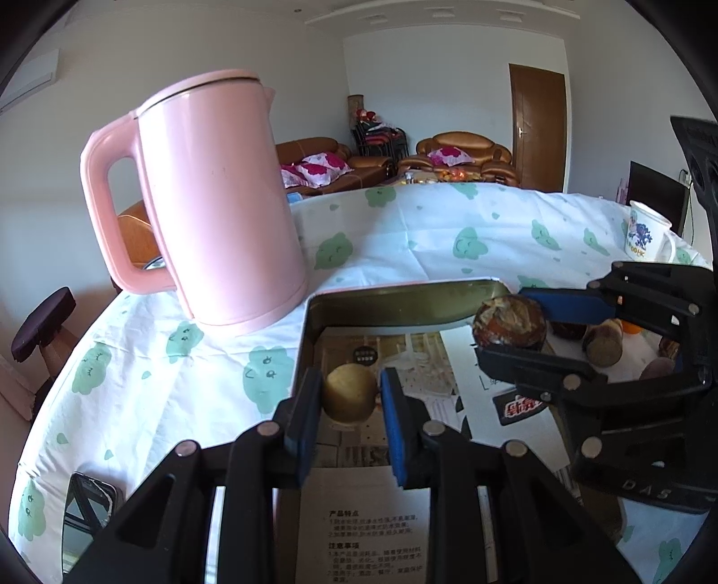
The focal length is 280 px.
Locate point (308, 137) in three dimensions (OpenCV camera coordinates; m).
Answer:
(-0.560, -2.223, 3.076)

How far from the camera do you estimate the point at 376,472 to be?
0.13m

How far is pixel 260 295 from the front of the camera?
0.776 ft

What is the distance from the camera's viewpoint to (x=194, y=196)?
172 millimetres

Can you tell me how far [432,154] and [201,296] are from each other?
141.12 inches

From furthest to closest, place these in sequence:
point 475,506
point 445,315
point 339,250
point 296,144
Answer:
point 296,144
point 339,250
point 445,315
point 475,506

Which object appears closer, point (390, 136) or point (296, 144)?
point (296, 144)

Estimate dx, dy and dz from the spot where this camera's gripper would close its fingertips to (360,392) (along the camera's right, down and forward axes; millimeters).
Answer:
(4, -1, -24)

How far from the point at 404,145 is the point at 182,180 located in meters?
4.32

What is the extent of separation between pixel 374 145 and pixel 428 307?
13.245 feet

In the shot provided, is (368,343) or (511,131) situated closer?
(368,343)

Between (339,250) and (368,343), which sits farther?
(339,250)

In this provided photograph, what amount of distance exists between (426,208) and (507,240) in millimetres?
124

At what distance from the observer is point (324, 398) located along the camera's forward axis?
10.7 cm

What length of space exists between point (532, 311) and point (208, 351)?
0.25m

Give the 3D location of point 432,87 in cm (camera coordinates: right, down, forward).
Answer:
(121.8, -328.1, 298.2)

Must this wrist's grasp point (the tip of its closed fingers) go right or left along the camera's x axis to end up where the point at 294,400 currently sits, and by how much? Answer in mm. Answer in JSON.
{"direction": "left", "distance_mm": 21}

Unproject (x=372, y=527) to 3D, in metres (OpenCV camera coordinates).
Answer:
(0.011, 0.111, 0.106)

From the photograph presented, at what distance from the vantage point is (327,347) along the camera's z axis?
209 millimetres

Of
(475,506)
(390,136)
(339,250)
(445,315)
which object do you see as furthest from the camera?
(390,136)

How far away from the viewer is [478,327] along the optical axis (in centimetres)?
12.1

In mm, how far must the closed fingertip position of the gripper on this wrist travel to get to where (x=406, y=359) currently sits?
77

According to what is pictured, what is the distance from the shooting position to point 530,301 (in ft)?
0.38

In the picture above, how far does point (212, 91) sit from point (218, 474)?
0.741 ft

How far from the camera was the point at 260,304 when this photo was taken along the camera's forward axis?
0.783ft

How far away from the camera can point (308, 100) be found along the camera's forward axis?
2865mm

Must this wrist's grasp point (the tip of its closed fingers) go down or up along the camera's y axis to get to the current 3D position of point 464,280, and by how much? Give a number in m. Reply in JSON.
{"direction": "up", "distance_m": 0.055}
